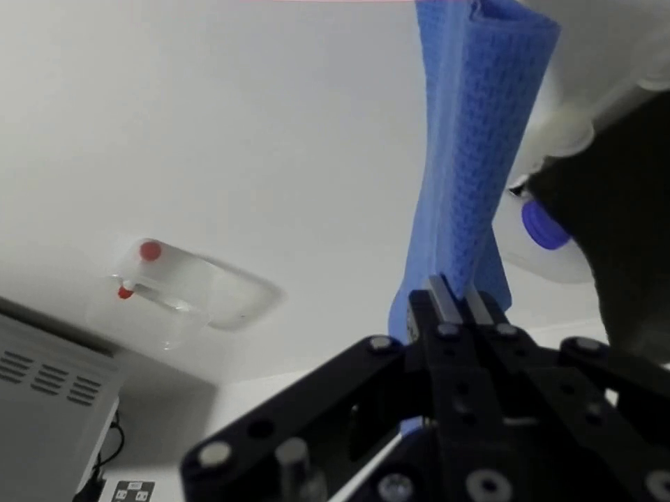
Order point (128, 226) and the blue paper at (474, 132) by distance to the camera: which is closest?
the blue paper at (474, 132)
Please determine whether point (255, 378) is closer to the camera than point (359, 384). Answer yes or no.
no
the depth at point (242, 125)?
35.0 centimeters
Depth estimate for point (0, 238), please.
53.3 centimeters
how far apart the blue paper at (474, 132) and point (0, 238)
54.1 centimeters
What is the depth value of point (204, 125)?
35.6 centimeters
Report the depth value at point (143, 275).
50.3 centimeters
